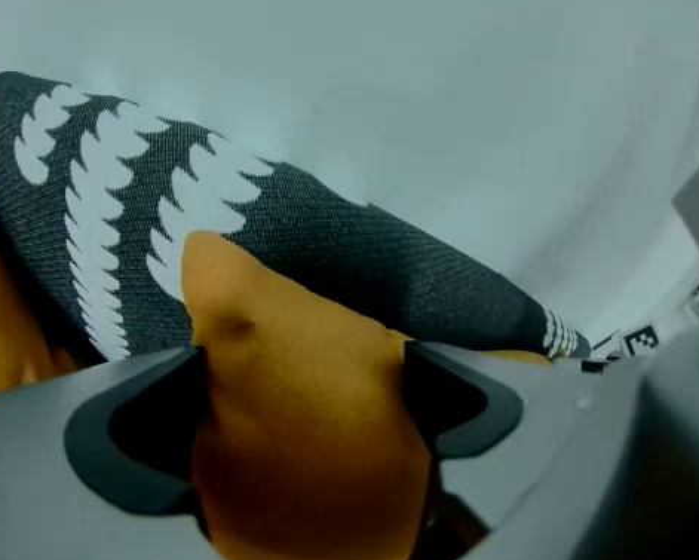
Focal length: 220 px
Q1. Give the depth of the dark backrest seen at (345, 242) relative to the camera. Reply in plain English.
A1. From the viewpoint of this photo, the dark backrest seen at (345, 242) is 14.1 cm away.

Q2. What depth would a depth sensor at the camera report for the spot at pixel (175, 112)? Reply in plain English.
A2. From the viewpoint of this photo, the spot at pixel (175, 112) is 9.7 cm away.

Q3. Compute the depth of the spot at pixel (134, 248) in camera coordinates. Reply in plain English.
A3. In this image, the depth of the spot at pixel (134, 248) is roughly 9.9 cm.

